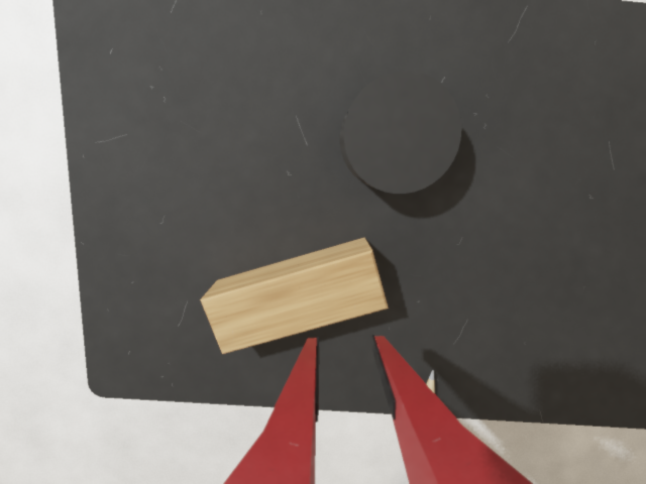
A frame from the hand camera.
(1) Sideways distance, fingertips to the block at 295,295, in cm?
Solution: 2.2 centimetres to the left.
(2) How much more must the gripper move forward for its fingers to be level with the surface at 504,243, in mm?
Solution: Roughly 63 millimetres.
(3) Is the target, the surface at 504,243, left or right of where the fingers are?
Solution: Right.
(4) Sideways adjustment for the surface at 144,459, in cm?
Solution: 12.6 centimetres to the left.
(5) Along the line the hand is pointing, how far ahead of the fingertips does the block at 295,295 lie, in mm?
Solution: Roughly 33 millimetres.
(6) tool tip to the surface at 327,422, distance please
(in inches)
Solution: Roughly 4.5 inches.
